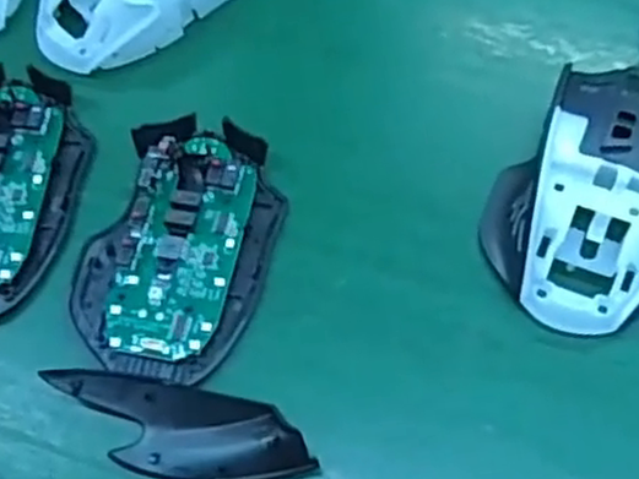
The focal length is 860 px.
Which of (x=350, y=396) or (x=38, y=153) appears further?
(x=38, y=153)

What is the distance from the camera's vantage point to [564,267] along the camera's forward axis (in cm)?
33.4

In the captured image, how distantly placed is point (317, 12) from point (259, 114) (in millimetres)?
64

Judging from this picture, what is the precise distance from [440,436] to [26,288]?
0.174m

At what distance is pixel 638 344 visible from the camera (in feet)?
1.063

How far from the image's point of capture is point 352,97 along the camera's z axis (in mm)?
390

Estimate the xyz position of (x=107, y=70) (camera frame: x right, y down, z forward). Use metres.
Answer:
(-0.096, -0.077, 0.396)

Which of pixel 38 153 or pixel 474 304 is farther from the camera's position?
pixel 38 153

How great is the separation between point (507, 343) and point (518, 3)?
17.2cm

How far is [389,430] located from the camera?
0.318 m

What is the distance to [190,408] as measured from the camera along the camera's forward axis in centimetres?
31.9

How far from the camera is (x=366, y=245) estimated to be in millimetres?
350

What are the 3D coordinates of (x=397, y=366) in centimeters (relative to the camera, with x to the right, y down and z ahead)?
(3.0, 4.9, 32.8)

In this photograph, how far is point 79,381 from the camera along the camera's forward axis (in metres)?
0.320

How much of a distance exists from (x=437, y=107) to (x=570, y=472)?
0.165 metres

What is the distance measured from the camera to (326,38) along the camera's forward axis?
408 mm

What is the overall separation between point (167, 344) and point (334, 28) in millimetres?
174

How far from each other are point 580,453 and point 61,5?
298 millimetres

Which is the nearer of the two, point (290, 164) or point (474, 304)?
point (474, 304)

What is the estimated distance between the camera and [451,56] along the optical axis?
39.7 centimetres

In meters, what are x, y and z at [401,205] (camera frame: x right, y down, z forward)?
(0.034, -0.014, 0.359)
